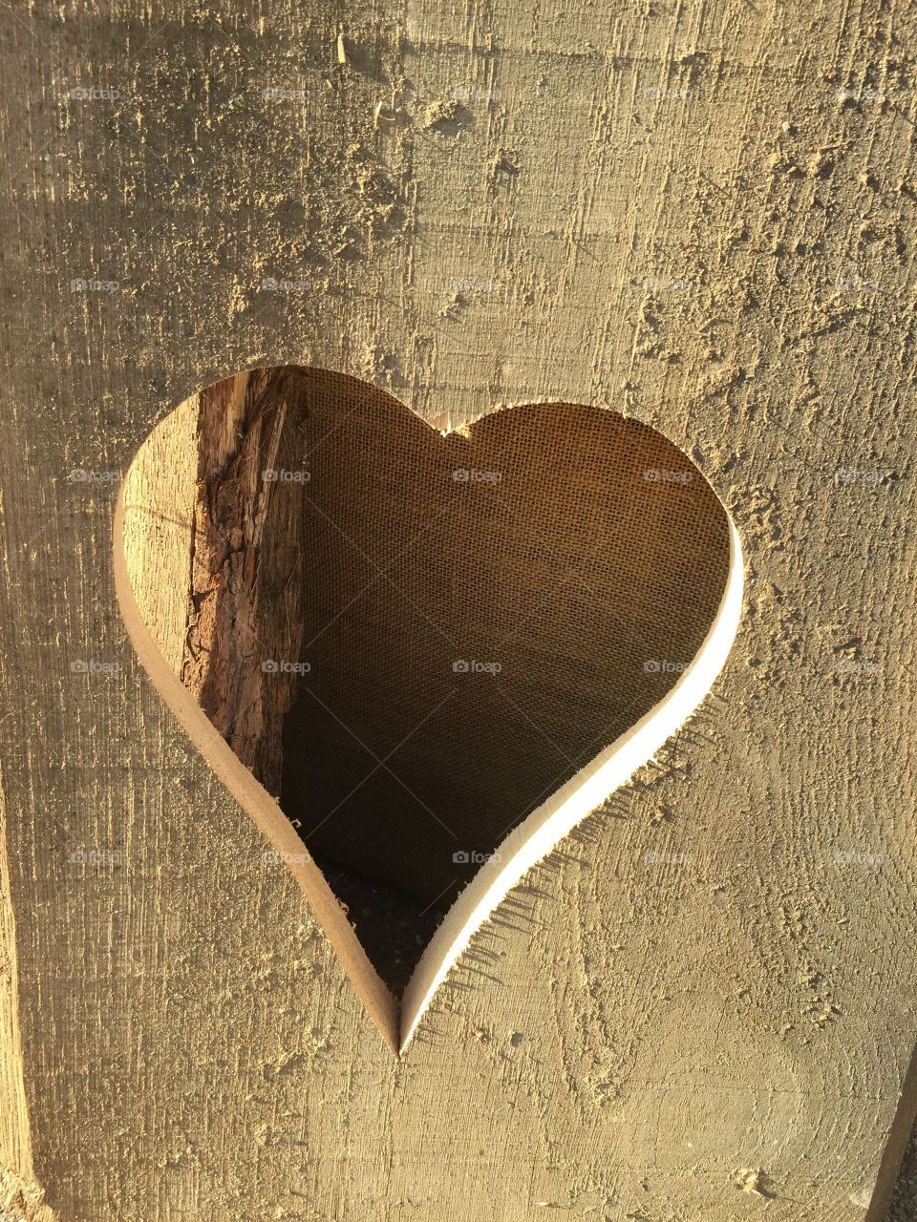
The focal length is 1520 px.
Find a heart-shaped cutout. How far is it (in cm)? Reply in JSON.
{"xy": [418, 636], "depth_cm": 31.6}
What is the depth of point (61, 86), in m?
0.215
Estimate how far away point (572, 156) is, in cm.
21.8
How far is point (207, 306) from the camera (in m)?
0.224
